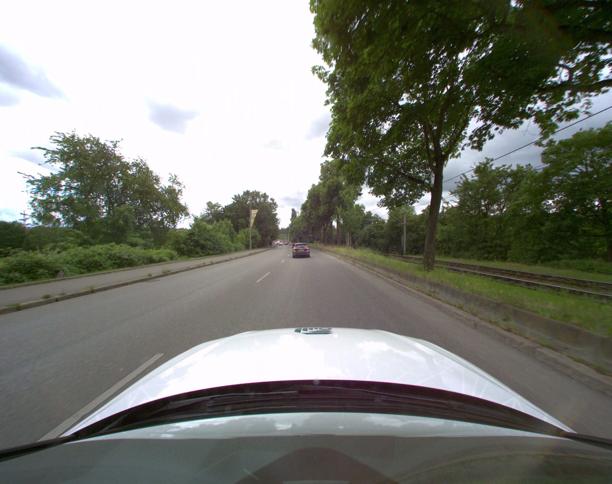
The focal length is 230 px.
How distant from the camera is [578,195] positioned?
15467 mm

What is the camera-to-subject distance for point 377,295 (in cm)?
650

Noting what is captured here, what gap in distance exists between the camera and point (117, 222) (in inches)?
965

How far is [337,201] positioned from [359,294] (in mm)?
27511

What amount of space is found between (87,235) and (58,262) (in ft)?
67.2

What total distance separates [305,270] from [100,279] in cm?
877

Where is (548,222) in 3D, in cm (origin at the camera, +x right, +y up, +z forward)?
(1799, 133, 1728)

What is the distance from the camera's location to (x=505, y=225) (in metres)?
23.9

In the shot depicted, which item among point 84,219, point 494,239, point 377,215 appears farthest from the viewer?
point 377,215

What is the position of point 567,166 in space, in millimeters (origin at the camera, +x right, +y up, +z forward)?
(17483, 4959, 15534)

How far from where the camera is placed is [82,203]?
25397 mm

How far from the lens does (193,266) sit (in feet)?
46.5

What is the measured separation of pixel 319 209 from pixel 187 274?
92.0 feet

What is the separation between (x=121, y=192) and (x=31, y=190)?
8.79 metres

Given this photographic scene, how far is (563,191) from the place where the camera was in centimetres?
1676

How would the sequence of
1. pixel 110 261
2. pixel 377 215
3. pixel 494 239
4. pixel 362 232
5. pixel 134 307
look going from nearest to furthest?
pixel 134 307 < pixel 110 261 < pixel 494 239 < pixel 362 232 < pixel 377 215

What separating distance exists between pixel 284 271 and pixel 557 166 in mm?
20625

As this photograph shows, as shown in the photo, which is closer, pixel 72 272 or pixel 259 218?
pixel 72 272

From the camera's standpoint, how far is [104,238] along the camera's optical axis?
23.7 metres

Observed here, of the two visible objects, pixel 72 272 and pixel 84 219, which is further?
pixel 84 219

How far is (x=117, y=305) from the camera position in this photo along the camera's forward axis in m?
5.92

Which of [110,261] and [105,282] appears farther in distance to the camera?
[110,261]

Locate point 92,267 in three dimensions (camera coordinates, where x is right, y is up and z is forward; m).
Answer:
(-10.72, -1.33, 11.30)
